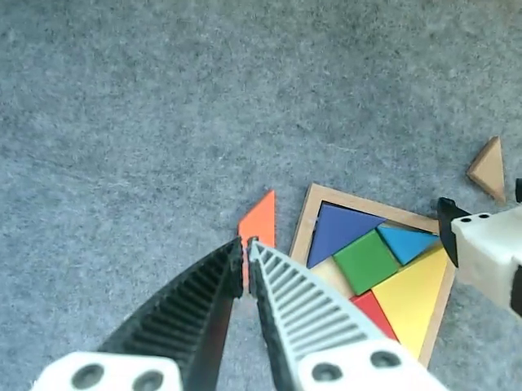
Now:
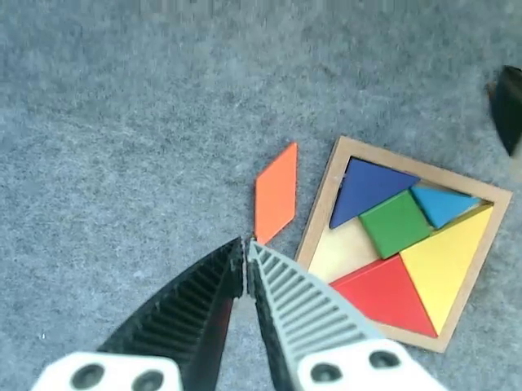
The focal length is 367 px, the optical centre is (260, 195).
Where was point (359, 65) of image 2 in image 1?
[327, 122]
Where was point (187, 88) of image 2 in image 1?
[176, 143]
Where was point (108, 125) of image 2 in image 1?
[105, 178]
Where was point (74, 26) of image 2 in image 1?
[77, 93]
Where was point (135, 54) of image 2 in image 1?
[131, 115]
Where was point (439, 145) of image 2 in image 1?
[401, 190]
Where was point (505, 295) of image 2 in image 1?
[471, 329]
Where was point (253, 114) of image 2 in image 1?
[235, 165]
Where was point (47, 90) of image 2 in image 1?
[52, 147]
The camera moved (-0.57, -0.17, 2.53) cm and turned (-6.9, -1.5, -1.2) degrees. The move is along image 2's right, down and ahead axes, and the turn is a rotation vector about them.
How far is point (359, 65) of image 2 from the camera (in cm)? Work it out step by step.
Match in image 1: (327, 122)
Lens distortion: small
Corrected for the turn = (327, 122) rotated by (6.9, 1.5, 1.2) degrees = (341, 76)
Disparity in x = 341 − 359 = -18 px
Pixels from centre = 341 − 260 = 81 px
Depth = (focal length × move right − pixels from centre × move ahead) / disparity = (367 × (-0.57) − 81 × 2.53) / (-18) = (-209.19 − 204.93) / (-18) = -414.12 / (-18) = 23.0 cm
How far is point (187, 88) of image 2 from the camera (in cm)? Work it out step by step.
Match in image 1: (176, 143)
Lens distortion: small
Corrected for the turn = (176, 143) rotated by (6.9, 1.5, 1.2) degrees = (186, 96)
Disparity in y = 96 − 88 = 8 px, too small to triangulate
Estimated depth ≈ 23.0 cm
